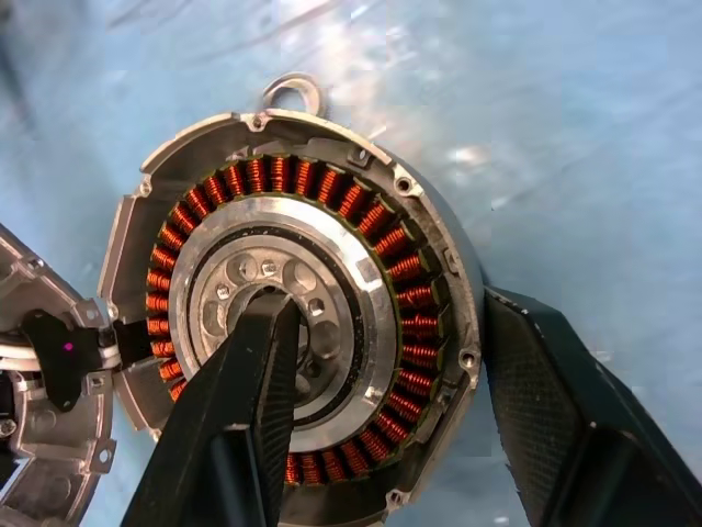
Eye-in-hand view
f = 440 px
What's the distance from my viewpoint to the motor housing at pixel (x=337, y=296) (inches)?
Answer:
approx. 3.9in
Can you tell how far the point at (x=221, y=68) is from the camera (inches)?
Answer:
approx. 5.3in
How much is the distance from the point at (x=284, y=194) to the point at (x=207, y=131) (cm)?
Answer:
approx. 2.7cm
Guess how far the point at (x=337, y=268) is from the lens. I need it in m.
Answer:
approx. 0.097m
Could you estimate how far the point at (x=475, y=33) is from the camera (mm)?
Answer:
approx. 107mm
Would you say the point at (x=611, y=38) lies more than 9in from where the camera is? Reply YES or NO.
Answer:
NO
